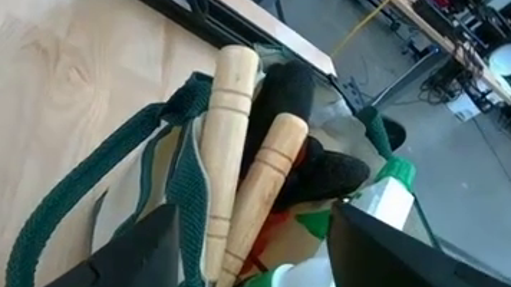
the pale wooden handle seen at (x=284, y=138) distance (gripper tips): 10 centimetres
